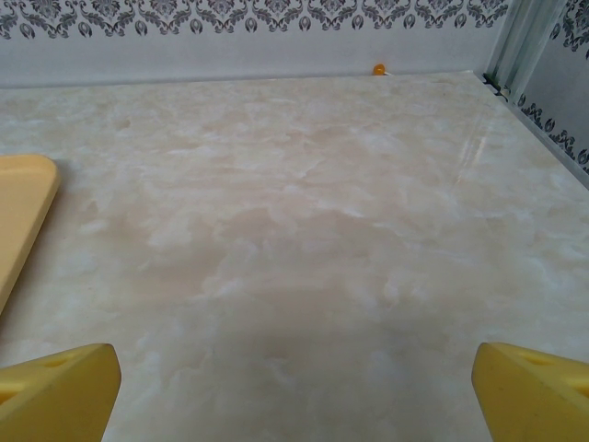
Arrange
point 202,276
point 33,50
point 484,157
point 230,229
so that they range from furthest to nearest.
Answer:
point 33,50 > point 484,157 > point 230,229 > point 202,276

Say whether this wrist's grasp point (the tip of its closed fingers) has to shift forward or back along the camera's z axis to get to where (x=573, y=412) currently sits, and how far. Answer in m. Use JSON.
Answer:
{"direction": "back", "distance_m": 0.031}

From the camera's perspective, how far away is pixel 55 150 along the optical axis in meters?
0.302

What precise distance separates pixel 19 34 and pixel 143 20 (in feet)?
0.434

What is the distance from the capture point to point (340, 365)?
177mm

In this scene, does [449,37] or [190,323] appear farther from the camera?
[449,37]

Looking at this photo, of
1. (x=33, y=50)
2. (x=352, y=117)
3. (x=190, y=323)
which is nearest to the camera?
(x=190, y=323)

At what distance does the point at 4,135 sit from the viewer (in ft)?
1.041

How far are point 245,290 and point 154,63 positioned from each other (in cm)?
33.3

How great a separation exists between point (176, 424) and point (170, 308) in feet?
0.198

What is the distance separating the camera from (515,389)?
78 millimetres

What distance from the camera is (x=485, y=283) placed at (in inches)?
8.31

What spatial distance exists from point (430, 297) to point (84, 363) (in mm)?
176

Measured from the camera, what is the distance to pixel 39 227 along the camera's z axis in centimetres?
23.1

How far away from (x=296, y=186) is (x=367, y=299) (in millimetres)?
106

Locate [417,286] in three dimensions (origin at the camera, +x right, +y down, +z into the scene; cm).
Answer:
(7.1, 3.6, 20.9)

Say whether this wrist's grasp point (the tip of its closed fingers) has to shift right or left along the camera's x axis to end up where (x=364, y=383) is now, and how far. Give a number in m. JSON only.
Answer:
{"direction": "right", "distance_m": 0.033}

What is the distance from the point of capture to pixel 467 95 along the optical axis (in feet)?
1.225

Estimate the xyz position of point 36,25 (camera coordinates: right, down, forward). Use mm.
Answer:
(-273, -211, 379)

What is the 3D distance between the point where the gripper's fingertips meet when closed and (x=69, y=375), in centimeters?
5.1

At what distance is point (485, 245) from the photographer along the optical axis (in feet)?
0.759

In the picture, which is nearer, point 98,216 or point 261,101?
point 98,216

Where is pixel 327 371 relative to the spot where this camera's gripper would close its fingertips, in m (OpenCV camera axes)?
(0.015, 0.036, 0.082)

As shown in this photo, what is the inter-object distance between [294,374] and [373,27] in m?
0.390

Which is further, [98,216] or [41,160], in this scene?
[41,160]

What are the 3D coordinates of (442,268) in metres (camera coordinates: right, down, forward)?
(0.089, 0.026, 0.218)

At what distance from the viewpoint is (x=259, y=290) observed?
8.17 inches
